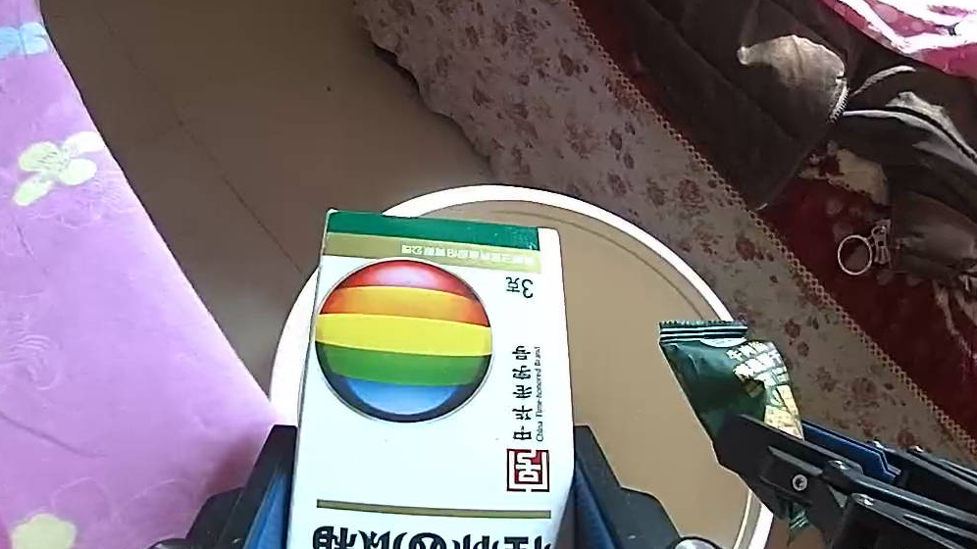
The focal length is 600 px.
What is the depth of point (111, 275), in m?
0.171
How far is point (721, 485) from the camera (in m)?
0.301
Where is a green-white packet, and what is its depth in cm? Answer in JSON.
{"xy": [728, 373], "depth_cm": 19.4}
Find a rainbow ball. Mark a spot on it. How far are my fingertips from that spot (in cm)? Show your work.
Where the fingertips would meet: pixel (422, 444), depth ~ 13.1 cm
Rainbow ball: pixel (401, 332), depth ~ 11.2 cm
Forward = object depth - fingertip depth = 11.2 - 13.1 = -1.9 cm
Right of the fingertips ~ -0.4 cm
Down from the fingertips ~ -2.6 cm
Total distance = sqrt(forward**2 + right**2 + down**2) = sqrt((-1.9)**2 + (-0.4)**2 + (-2.6)**2) = 3.2 cm
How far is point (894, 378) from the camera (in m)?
0.422
